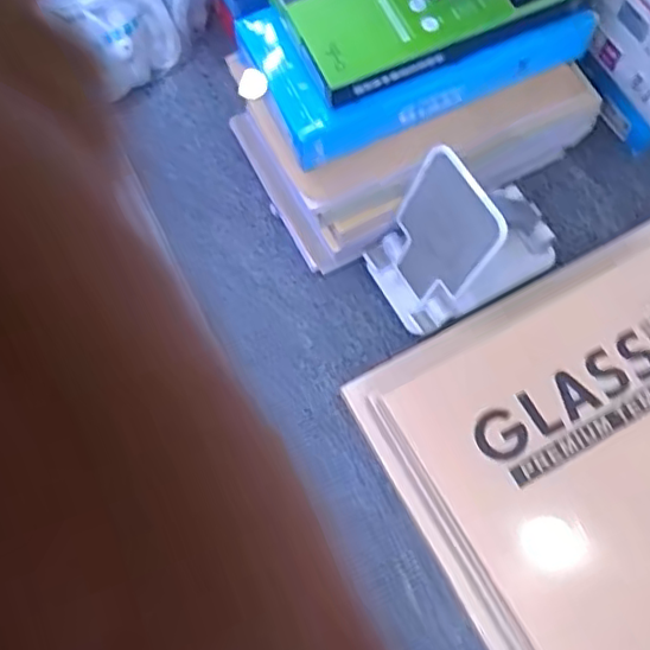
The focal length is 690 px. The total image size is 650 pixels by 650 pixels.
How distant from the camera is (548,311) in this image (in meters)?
0.356

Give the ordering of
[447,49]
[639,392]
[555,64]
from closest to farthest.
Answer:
[639,392] → [447,49] → [555,64]

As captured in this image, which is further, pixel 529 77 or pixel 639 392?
pixel 529 77

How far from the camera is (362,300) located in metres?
0.440

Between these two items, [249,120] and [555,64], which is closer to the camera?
[555,64]

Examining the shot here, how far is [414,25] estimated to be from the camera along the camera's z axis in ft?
1.270

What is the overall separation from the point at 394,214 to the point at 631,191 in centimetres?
17.4

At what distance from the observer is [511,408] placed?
33.7cm

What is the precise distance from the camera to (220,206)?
0.467 meters

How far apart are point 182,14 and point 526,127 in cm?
25.0

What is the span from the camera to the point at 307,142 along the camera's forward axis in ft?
1.314

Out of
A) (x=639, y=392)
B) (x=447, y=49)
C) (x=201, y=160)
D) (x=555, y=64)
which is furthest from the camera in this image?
(x=201, y=160)

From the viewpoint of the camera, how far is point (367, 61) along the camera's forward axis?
38.2 cm

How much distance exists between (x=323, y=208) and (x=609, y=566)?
0.788ft

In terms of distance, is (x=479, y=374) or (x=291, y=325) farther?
(x=291, y=325)

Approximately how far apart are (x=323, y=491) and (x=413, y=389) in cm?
9.6

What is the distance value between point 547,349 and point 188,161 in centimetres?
27.8

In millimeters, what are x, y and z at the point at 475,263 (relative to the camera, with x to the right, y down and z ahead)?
(81, -33, 371)

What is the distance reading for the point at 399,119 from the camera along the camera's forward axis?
0.411 meters

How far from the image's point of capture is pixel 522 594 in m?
0.327

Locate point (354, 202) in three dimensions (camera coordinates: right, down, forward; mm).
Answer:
(17, -74, 414)

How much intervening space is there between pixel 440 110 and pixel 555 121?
74mm

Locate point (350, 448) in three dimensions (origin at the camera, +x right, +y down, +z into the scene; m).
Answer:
(0.015, 0.073, 0.408)
